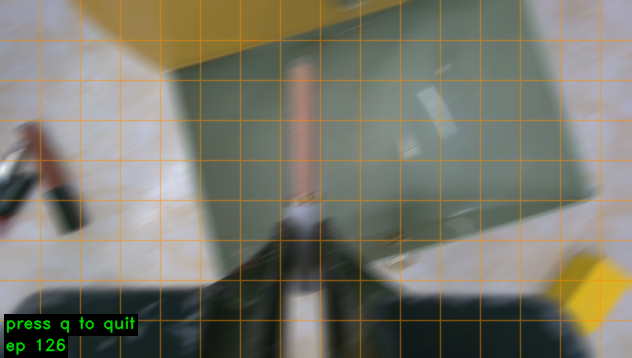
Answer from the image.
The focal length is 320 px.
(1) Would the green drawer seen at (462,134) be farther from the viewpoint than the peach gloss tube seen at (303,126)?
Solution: yes
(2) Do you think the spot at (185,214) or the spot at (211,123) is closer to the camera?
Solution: spot at (211,123)
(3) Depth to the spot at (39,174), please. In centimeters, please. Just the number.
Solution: 26.9
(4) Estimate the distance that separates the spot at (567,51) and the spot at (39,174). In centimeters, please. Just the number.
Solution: 45.9
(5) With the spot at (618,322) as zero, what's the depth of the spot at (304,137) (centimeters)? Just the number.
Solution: -9.5
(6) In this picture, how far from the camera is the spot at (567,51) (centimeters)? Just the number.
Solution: 26.9
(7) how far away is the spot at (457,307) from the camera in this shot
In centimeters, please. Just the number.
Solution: 3.3
